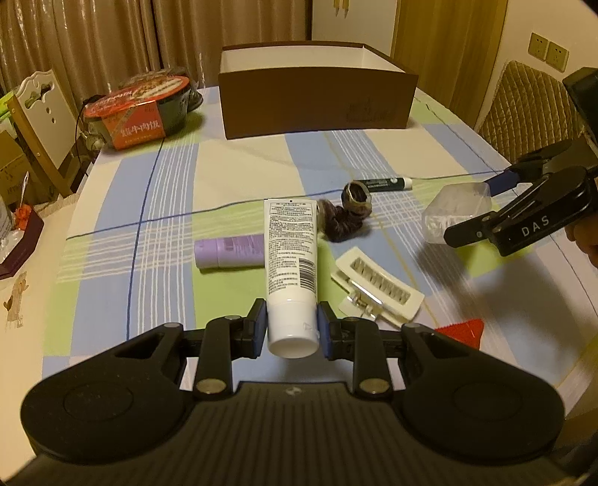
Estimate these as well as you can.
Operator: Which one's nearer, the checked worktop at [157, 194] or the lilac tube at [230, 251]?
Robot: The lilac tube.
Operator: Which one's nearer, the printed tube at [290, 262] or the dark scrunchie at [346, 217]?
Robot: The printed tube.
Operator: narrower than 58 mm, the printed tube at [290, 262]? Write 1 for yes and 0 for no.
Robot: 1
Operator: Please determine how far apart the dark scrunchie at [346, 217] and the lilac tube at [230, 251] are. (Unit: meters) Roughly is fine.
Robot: 0.12 m.
